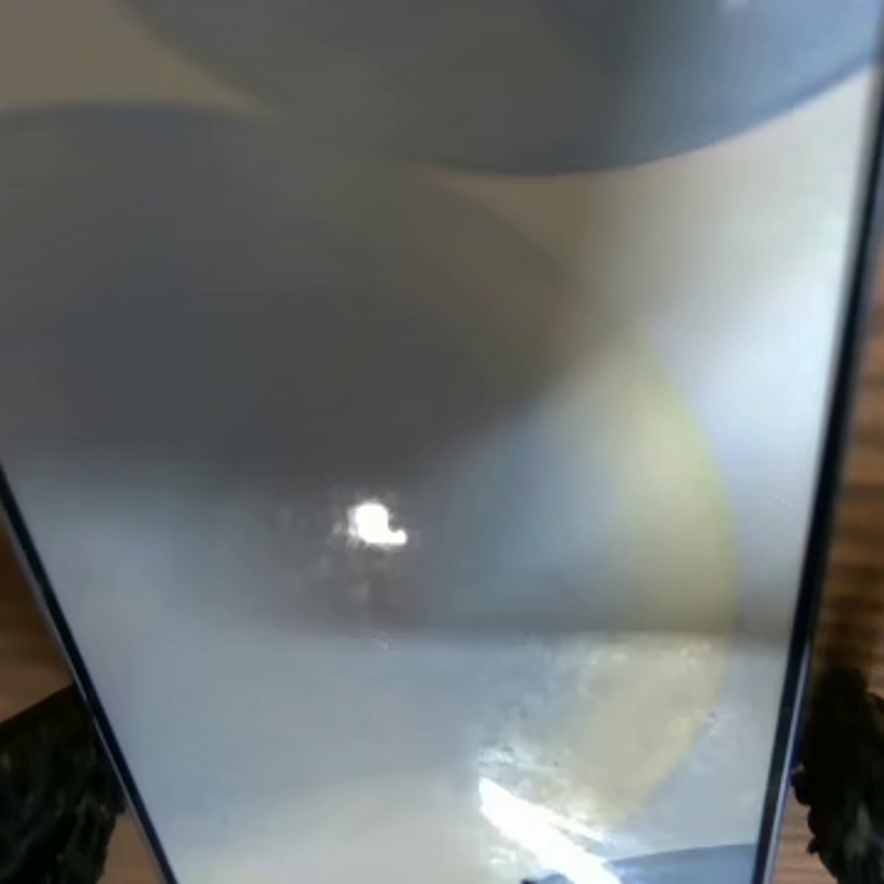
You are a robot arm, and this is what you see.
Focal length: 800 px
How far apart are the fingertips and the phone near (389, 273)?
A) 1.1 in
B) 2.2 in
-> B
